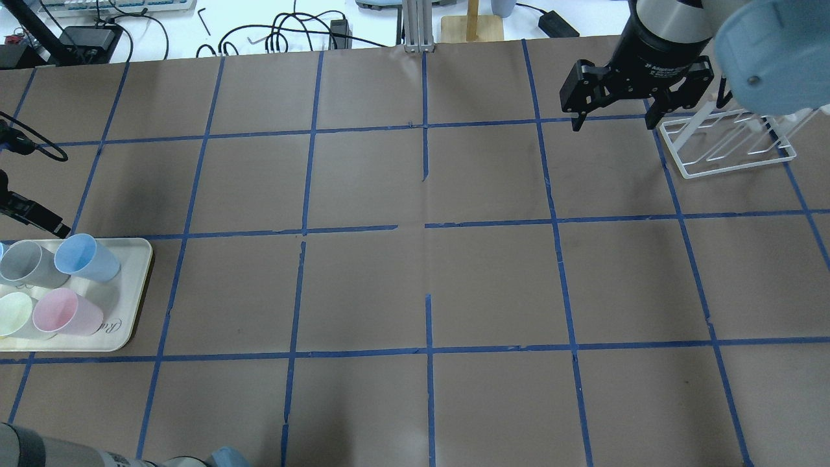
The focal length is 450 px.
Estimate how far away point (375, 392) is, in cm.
76.2
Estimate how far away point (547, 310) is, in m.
0.803
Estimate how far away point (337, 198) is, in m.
0.921
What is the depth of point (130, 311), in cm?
83.5
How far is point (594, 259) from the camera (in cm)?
83.7
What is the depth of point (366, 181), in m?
0.937
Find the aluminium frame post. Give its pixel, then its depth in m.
(418, 34), 1.019 m
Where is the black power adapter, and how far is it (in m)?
(550, 23), 1.162 m
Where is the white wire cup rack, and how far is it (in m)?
(703, 144), 0.919 m
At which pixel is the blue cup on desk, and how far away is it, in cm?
(503, 8), 117.7 cm
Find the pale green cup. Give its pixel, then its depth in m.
(16, 308), 0.806 m
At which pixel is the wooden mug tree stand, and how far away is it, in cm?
(472, 27), 114.6 cm
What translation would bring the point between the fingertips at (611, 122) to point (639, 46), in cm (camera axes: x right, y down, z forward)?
-4.0, -3.4, -15.2
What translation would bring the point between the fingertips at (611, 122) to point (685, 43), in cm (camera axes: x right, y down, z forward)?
-0.9, -2.8, -17.1
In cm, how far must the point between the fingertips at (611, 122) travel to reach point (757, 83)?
30.8
